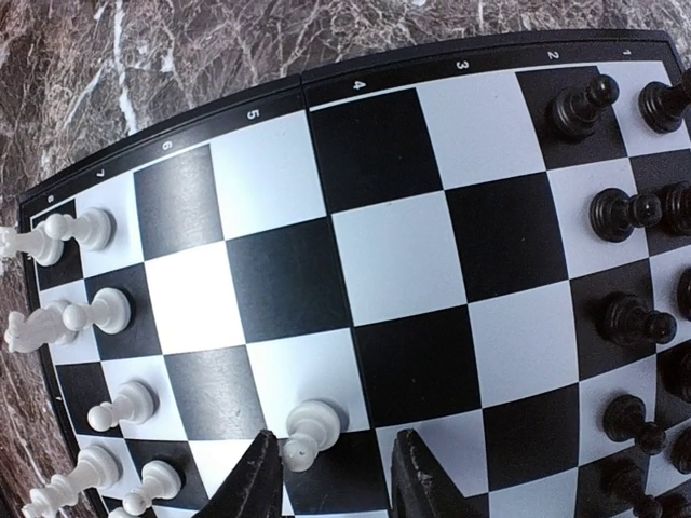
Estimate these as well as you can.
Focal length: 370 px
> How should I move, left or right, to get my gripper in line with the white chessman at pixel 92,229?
left
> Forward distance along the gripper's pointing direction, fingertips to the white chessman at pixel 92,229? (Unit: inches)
approx. 1.5 inches
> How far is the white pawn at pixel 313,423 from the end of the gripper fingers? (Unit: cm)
approx. 1.0 centimetres
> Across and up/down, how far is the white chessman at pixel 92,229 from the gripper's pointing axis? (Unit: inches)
left 3.3 inches and up 2.0 inches
